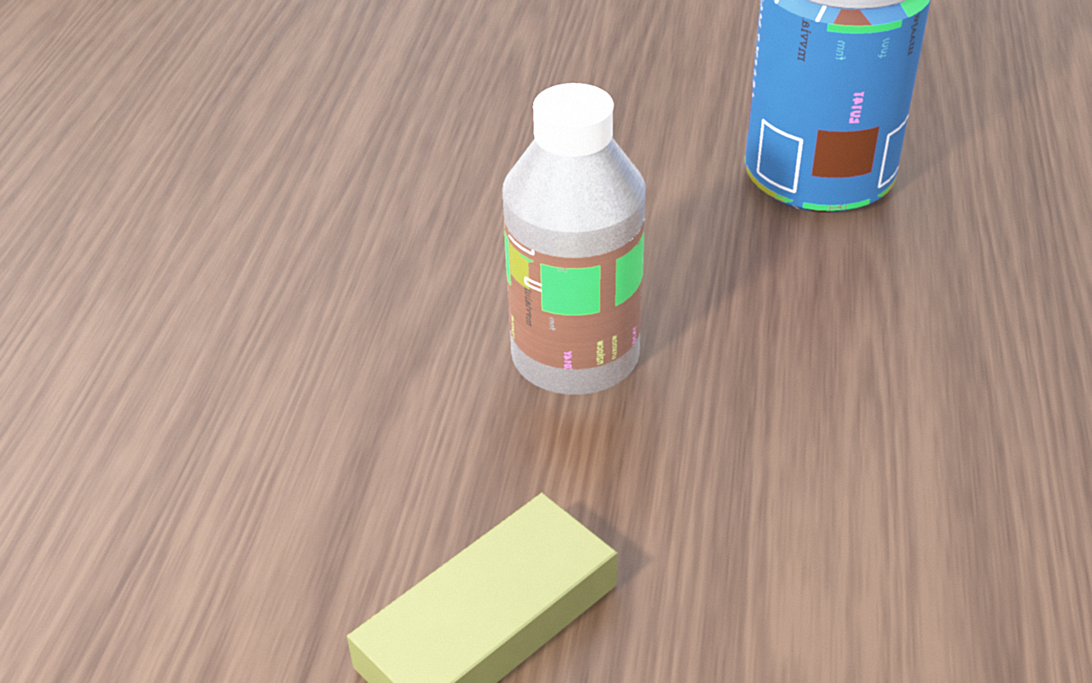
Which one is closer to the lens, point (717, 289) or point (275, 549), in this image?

Point (275, 549).

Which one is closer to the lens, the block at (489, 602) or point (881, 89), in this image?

The block at (489, 602).

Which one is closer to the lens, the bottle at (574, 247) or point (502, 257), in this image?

The bottle at (574, 247).

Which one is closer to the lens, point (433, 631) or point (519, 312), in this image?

Point (433, 631).

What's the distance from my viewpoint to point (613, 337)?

Roughly 54.7cm.

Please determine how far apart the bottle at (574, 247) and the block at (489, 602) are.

Roughly 14.0cm.

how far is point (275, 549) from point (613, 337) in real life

Roughly 16.1cm.

